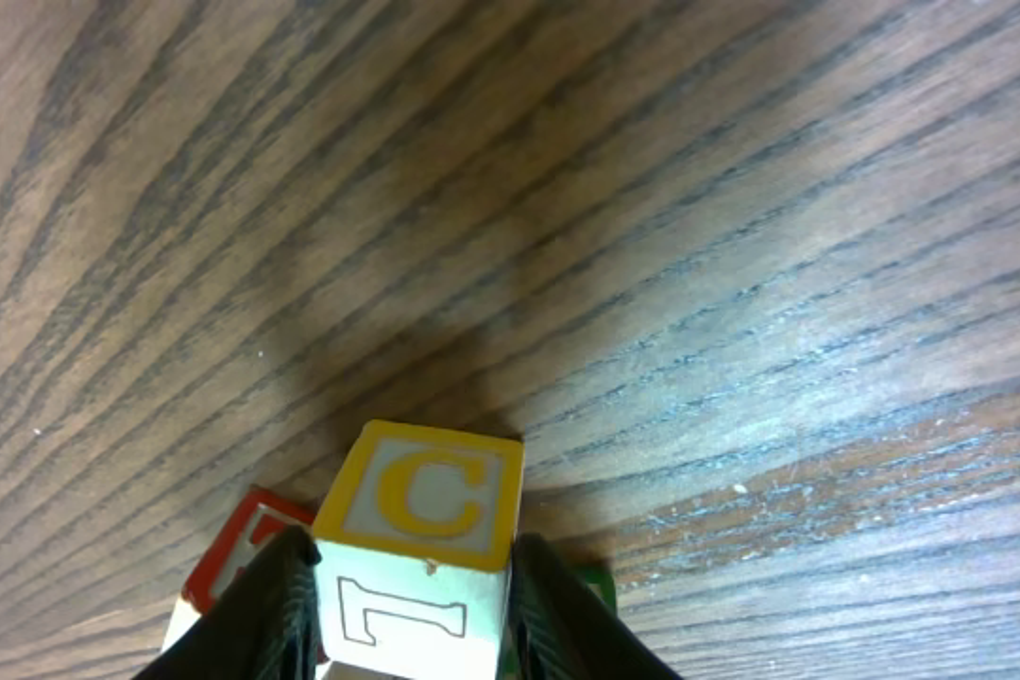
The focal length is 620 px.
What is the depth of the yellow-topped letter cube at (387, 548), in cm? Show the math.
True size ≈ 2.7 cm
Endpoints: (318, 540), (507, 562)
Size in pixels = sqrt((507 - 318)^2 + (562 - 540)^2) = 190 px
Distance = focal length * true size / size in pixels = 620 * 2.7 / 190 = 8.8 cm
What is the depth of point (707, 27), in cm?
7.3
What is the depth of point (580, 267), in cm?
9.2
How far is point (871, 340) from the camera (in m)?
0.087
